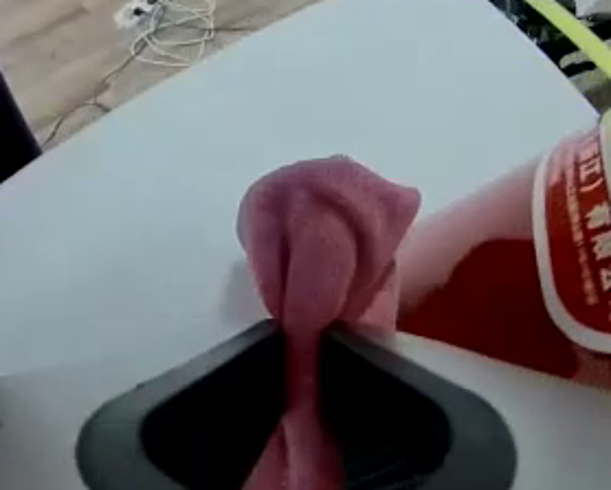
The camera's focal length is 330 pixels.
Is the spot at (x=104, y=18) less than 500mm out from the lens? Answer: No
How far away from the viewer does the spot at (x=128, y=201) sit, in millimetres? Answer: 162mm
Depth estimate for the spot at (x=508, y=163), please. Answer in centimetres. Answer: 27.5cm
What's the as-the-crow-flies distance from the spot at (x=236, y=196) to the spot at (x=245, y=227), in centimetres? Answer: 7.5cm
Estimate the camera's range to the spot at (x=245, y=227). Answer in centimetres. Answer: 11.3cm
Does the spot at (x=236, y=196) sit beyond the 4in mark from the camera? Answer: Yes
